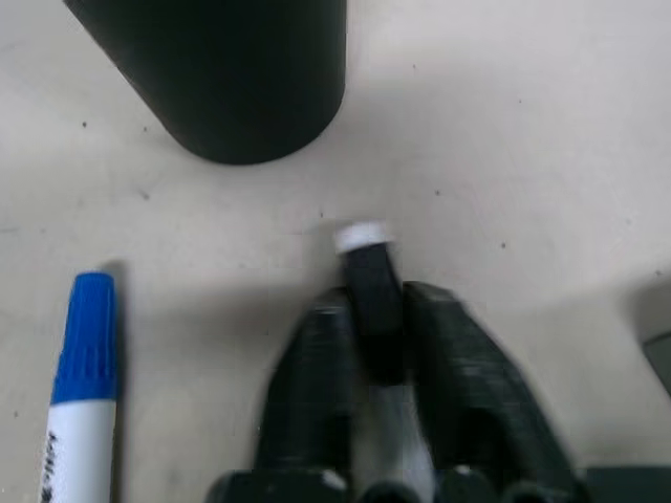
point-to-point distance point (312, 236)–point (564, 250) (m): 0.072
depth at point (564, 250) (m): 0.117
point (223, 371) depth value (m): 0.107
depth of point (225, 199) (m): 0.127
estimated 3D distance, point (94, 268) to point (200, 302) (m): 0.034
camera range to point (200, 302) (m): 0.115
